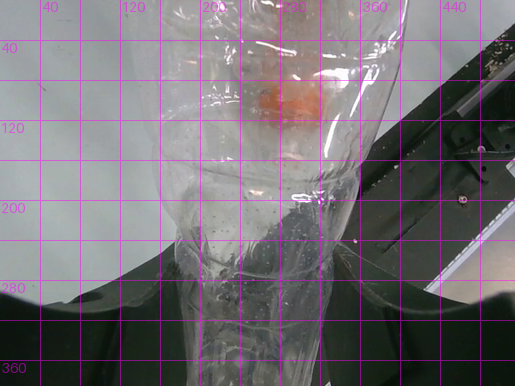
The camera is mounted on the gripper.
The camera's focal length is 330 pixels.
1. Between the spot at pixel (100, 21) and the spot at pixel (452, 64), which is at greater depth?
The spot at pixel (452, 64).
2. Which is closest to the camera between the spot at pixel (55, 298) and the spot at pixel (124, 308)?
The spot at pixel (124, 308).
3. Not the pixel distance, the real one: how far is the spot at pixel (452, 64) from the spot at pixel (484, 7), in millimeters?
82mm.
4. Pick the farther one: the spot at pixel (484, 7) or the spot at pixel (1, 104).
The spot at pixel (484, 7).
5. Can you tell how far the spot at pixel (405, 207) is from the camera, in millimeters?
345mm.
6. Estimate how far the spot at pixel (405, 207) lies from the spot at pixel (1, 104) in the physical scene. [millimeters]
399mm.
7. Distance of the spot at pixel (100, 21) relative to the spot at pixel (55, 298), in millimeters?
261mm.
